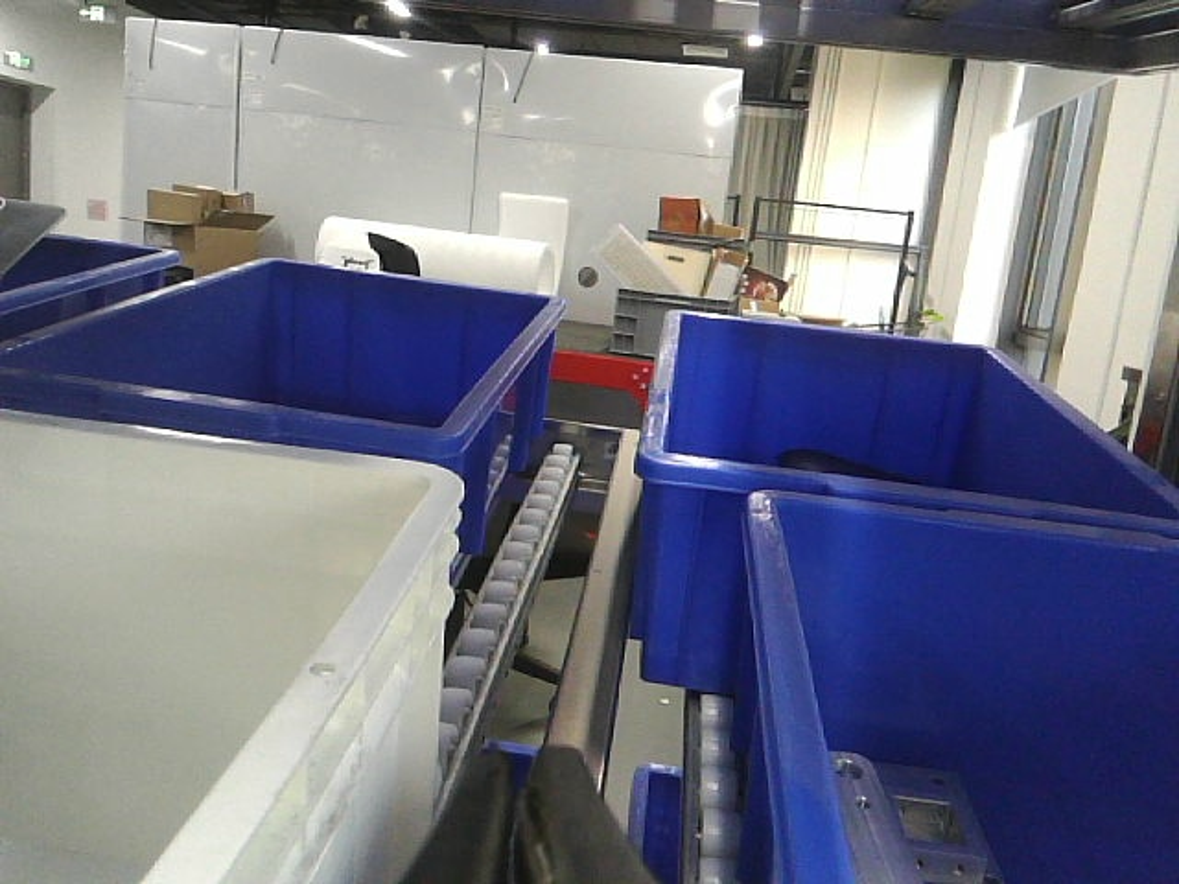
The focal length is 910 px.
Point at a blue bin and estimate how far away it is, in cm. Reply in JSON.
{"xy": [268, 350], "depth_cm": 107.3}
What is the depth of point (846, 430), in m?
1.073
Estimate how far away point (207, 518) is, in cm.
42.7
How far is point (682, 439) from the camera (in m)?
1.058
